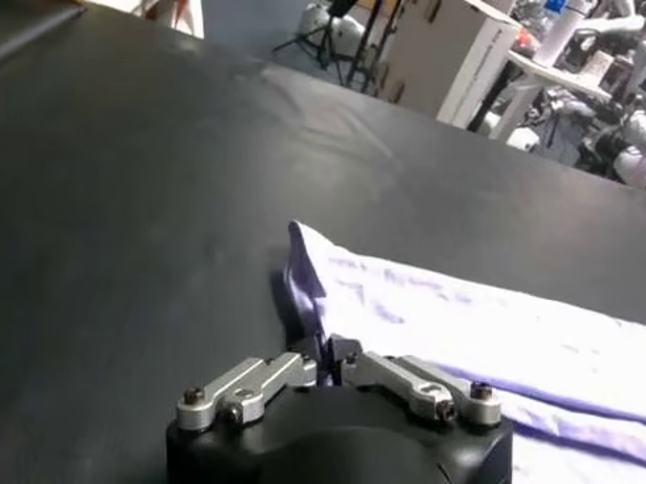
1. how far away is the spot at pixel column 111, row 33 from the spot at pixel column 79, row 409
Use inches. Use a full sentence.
The spot at pixel column 111, row 33 lies at a distance from the spot at pixel column 79, row 409 of about 16.6in.
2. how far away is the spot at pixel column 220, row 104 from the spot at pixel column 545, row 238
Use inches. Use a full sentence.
The spot at pixel column 220, row 104 lies at a distance from the spot at pixel column 545, row 238 of about 13.9in.
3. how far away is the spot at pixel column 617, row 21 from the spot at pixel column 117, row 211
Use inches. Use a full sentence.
The spot at pixel column 617, row 21 lies at a distance from the spot at pixel column 117, row 211 of about 114.7in.
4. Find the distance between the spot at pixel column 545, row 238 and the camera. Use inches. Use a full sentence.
Seen from the camera, the spot at pixel column 545, row 238 lies at a depth of 17.5in.
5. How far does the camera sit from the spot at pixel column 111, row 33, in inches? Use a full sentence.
Relative to the camera, the spot at pixel column 111, row 33 sits at a depth of 17.7in.
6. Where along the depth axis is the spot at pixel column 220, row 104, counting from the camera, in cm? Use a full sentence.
The camera is separated from the spot at pixel column 220, row 104 by 41.7cm.
